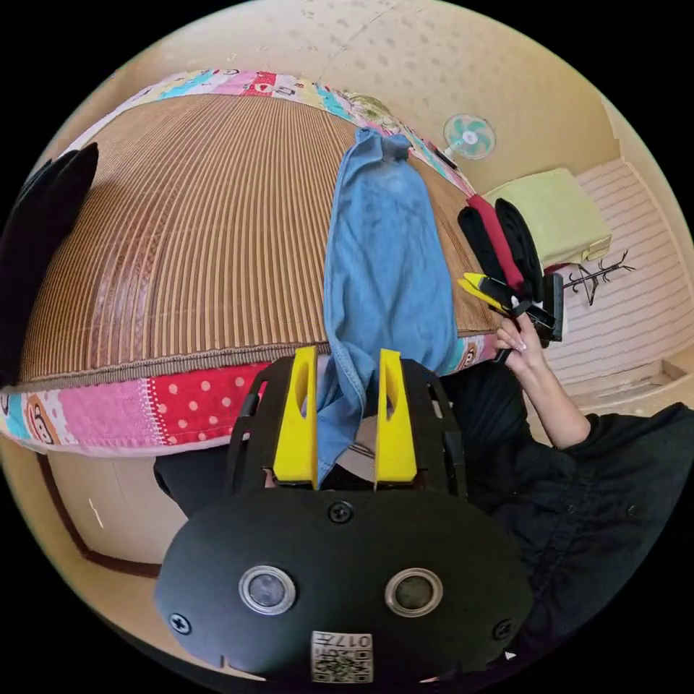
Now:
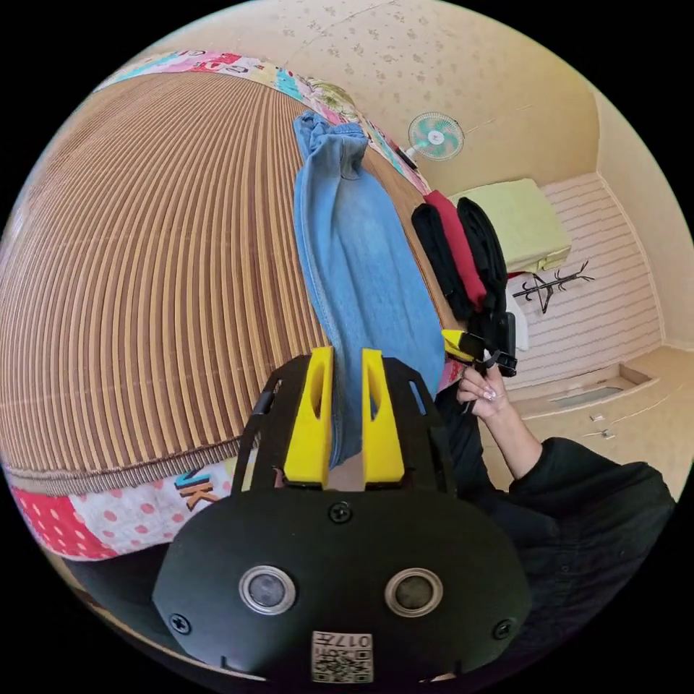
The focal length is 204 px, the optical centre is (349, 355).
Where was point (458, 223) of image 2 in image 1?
[496, 222]
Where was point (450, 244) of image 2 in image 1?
[492, 241]
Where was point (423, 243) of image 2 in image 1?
[470, 241]
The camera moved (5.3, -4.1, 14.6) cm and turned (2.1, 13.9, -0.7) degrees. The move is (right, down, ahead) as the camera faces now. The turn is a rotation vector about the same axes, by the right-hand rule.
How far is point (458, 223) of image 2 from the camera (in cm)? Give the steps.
Match in image 1: (496, 222)
Lens distortion: too large to triangulate
Depth ≈ 47.5 cm
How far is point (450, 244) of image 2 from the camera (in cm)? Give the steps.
Match in image 1: (492, 241)
Lens distortion: too large to triangulate
Depth ≈ 49.6 cm
